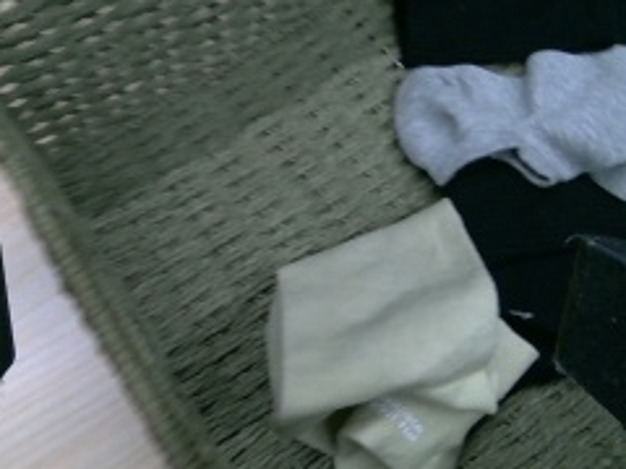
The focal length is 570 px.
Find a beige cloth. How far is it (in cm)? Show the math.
Pixel: (397, 355)
Opposite edges: (283, 431), (497, 310)
Span in pixels = sqrt((497 - 283)**2 + (431 - 310)**2) = 246 px
Real span ~ 9.3 cm
Distance = focal length * real span / span in pixels = 570 * 9.3 / 246 = 21.5 cm
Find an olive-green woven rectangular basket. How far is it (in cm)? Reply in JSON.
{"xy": [173, 74], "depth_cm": 28.3}
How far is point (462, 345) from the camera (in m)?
0.216
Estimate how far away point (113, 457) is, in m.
0.246
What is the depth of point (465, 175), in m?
0.261
